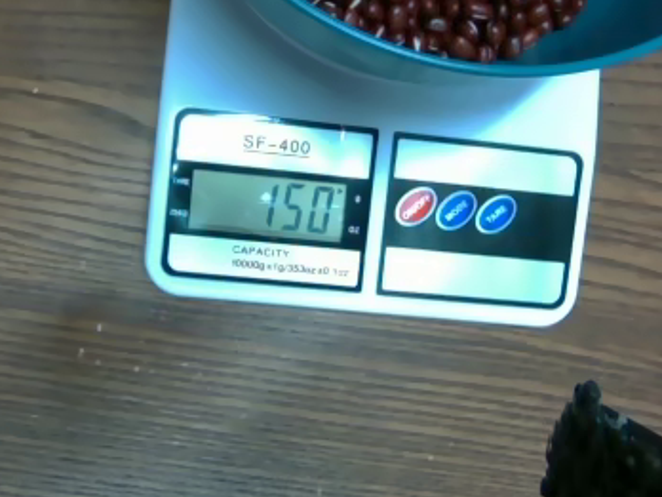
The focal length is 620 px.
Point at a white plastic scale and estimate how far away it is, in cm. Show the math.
Location: (358, 193)
Endpoints: (160, 104), (595, 152)
Apparent span = √((595 - 160)² + (152 - 104)²) = 438 px
True span ≈ 15.2 cm
Depth = focal length × true span / apparent span = 620 × 15.2 / 438 = 21.5 cm
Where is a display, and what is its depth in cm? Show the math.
Location: (244, 202)
Endpoints: (192, 198), (343, 213)
Apparent span = √((343 - 192)² + (213 - 198)²) = 152 px
True span ≈ 5.1 cm
Depth = focal length × true span / apparent span = 620 × 5.1 / 152 = 20.8 cm
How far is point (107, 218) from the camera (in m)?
0.221
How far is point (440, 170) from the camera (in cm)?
21.2
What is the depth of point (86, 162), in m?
0.222
